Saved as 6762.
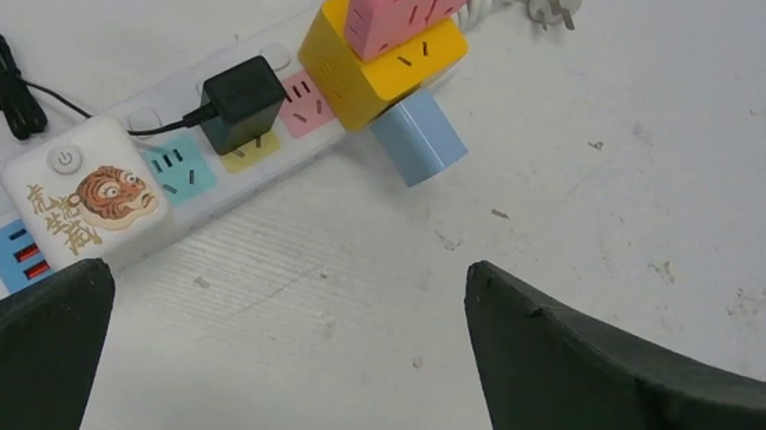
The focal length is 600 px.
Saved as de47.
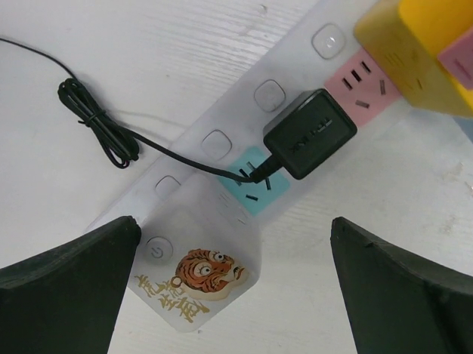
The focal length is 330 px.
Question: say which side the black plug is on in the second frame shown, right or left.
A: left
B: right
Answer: B: right

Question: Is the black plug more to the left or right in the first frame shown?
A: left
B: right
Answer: A: left

